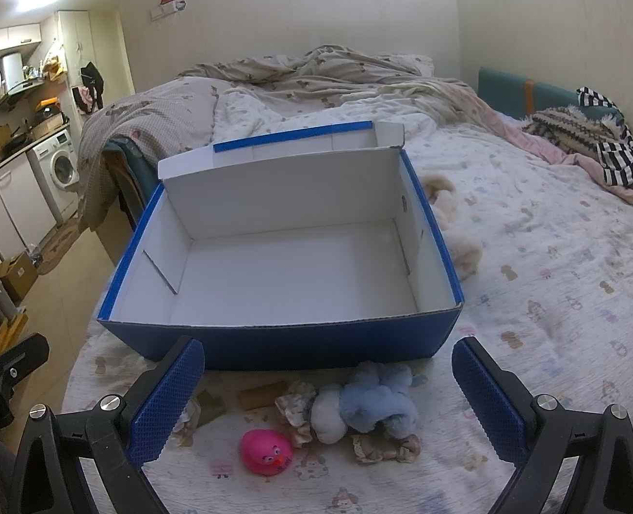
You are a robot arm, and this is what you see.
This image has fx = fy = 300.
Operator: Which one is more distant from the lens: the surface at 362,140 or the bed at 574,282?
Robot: The surface at 362,140
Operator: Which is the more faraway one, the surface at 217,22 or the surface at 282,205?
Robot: The surface at 217,22
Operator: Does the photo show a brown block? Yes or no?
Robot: Yes
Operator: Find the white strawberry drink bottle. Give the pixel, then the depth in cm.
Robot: White strawberry drink bottle not found
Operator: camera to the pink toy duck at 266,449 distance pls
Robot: 20.5cm
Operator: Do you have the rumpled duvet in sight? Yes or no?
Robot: Yes
